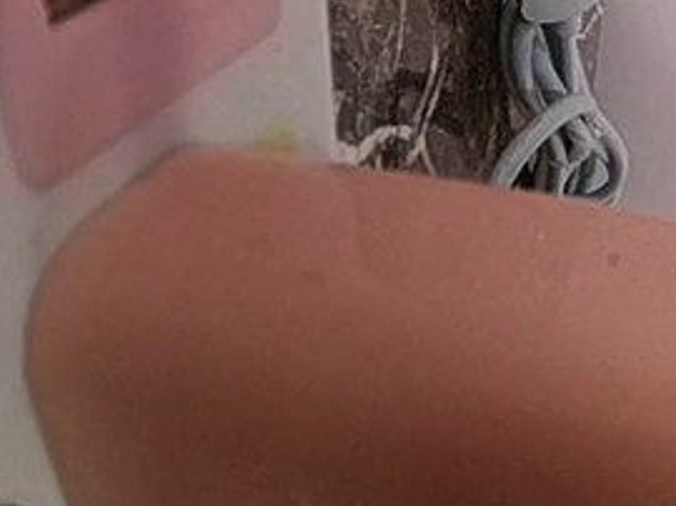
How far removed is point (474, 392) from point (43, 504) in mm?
31

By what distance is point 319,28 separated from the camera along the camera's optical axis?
80 mm

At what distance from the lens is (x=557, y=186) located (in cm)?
35.6

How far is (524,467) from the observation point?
0.137 feet

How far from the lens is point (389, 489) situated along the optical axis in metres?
0.045

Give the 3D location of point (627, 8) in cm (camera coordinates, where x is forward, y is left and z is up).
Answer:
(62.0, -22.5, 18.6)

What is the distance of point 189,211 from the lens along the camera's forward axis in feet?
0.179

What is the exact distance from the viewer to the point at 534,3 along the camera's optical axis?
0.250 metres

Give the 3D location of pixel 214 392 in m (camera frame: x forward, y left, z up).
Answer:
(0.047, 0.007, -0.008)

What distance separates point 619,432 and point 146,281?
2.8 centimetres

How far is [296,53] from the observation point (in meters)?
0.076

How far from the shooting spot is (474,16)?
247 millimetres

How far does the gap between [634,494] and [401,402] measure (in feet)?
0.043

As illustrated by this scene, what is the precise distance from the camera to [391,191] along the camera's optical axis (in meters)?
0.056

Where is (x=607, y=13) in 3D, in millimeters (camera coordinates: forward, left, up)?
(626, -210, 183)

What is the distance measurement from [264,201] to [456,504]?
0.91 inches

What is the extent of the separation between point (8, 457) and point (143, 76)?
2.7cm

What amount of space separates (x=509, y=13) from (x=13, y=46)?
24.4cm
